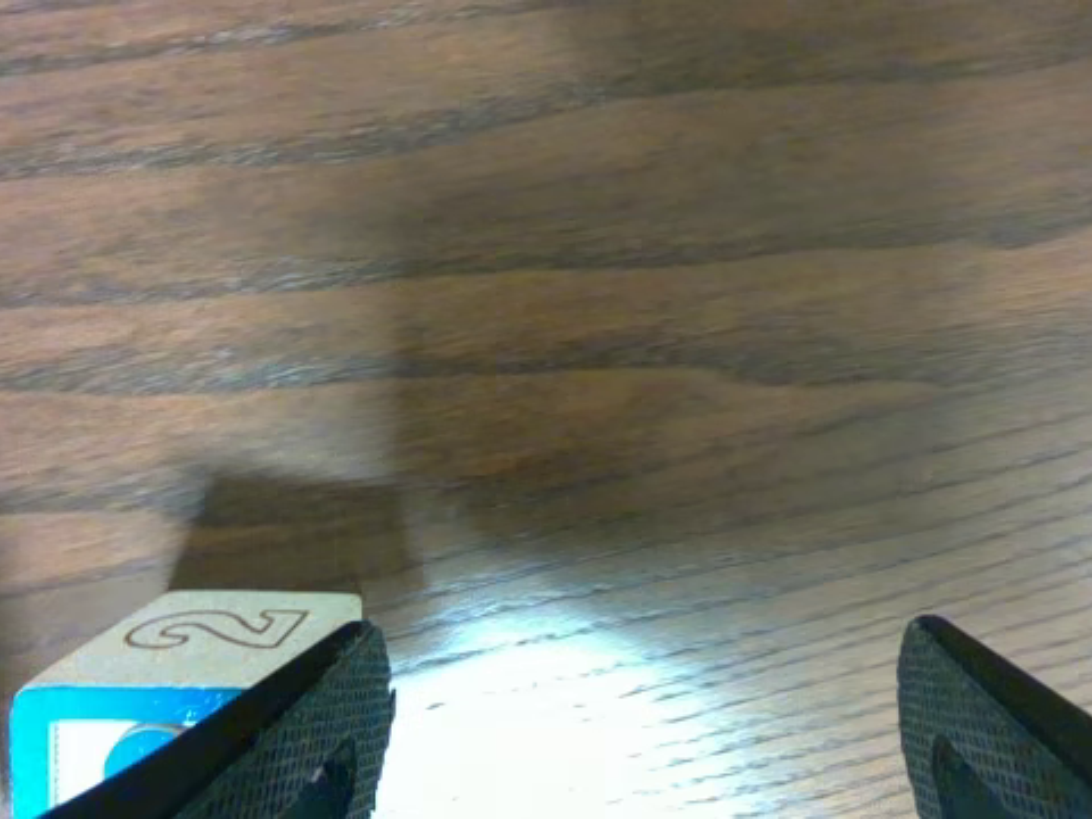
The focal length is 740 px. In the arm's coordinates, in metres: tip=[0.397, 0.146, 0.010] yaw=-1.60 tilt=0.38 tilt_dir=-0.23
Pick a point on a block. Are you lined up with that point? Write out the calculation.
Block: at (189, 651)
Going straight down, the gripper lands at: (623, 621)
Offset right in the picture: about -0.053 m
Offset up in the picture: about 0.005 m (measured in the arm's xy plane; from this camera angle, the point appears below the landing spot)
Picture right, in the arm's axes = (cos(yaw), sin(yaw)) = (cos(-1.60), sin(-1.60)) = (-0.029, -1.000)
Picture up, in the arm's axes = (-sin(yaw), cos(yaw)) = (1.000, -0.029)
Move = offset right * picture right + offset up * picture up = -0.053 * (-0.029, -1.000) + 0.005 * (1.000, -0.029) = (0.007, 0.053) m
Target = tip + move = (0.397, 0.146) + (0.007, 0.053) = (0.404, 0.199) m
Distance to move = sqrt(0.007^2 + 0.053^2) = 0.053 m
Lined up (within 0.02 m)? 0.053 >= 0.02, so no
